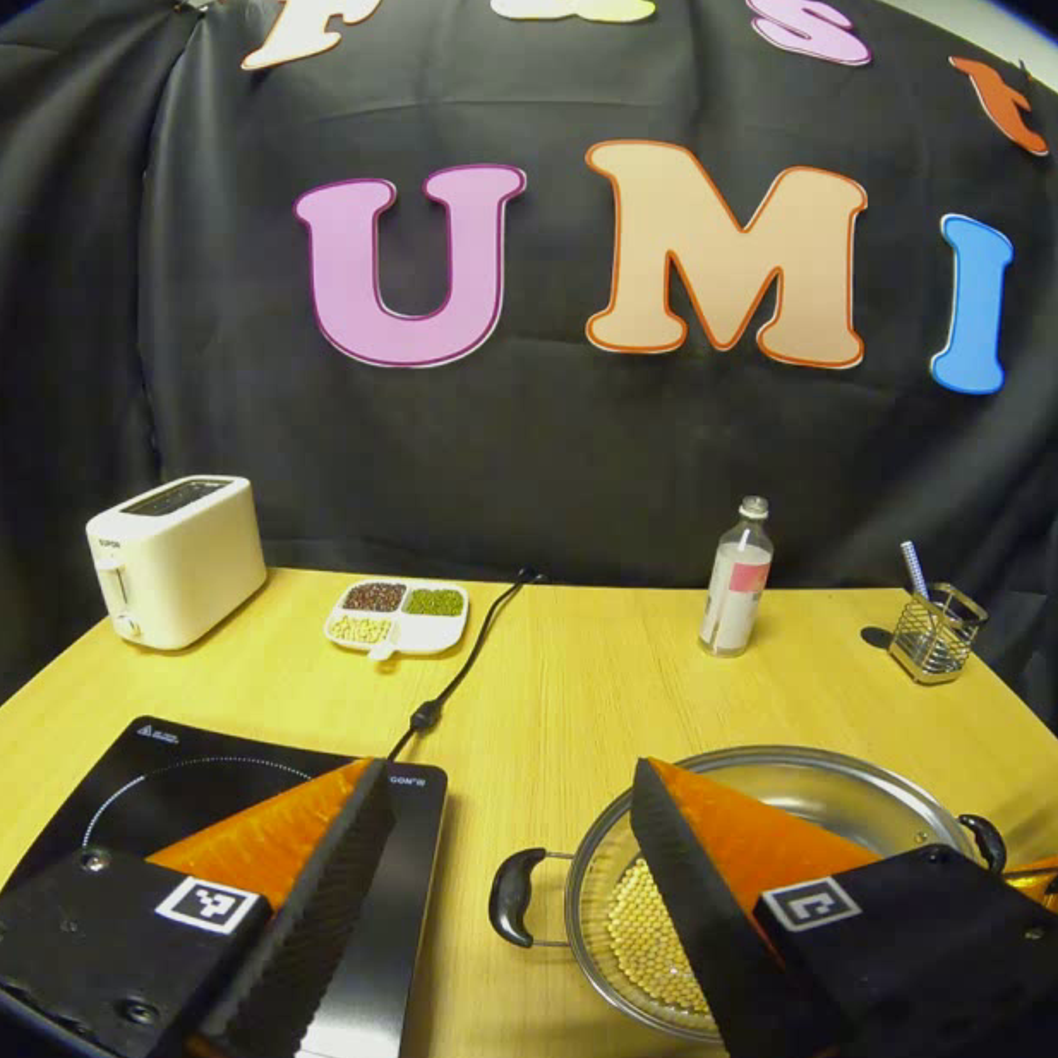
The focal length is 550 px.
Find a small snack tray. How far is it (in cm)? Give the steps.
Location: (378, 601)
Edges: (329, 611), (466, 620)
Size in pixels = √((466 − 329)² + (620 − 611)²) = 137 px
Actual size ≈ 15.1 cm
Distance from the camera = focal length × actual size / size in pixels = 550 × 15.1 / 137 = 60.6 cm
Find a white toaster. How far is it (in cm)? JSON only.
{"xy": [179, 561], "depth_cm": 50.3}
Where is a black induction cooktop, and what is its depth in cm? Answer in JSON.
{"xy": [179, 775], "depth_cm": 29.8}
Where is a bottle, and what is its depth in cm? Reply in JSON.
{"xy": [743, 549], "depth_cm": 50.9}
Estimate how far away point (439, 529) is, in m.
0.73
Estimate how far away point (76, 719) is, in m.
0.38
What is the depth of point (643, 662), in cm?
53.4
